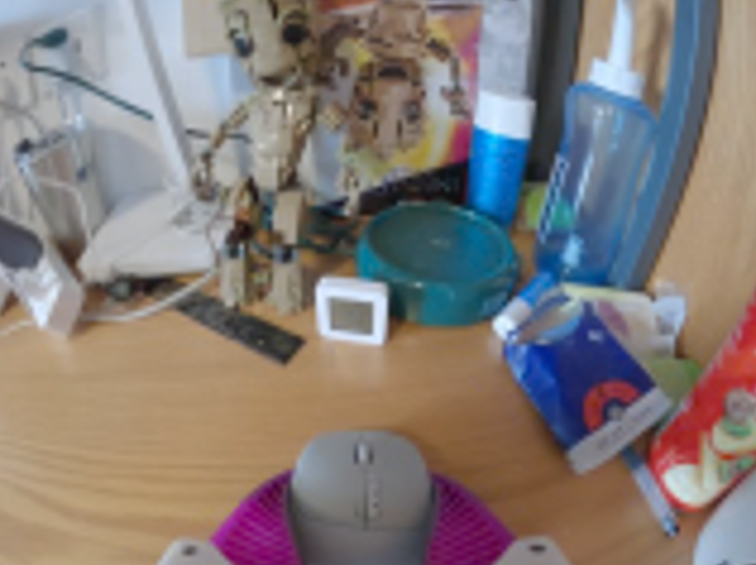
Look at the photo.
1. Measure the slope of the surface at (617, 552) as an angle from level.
0 degrees
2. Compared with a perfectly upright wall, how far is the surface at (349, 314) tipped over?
1 degree
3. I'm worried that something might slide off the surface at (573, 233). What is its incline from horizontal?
90 degrees
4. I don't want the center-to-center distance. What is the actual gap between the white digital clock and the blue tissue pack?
7 cm
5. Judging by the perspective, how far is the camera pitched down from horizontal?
39 degrees
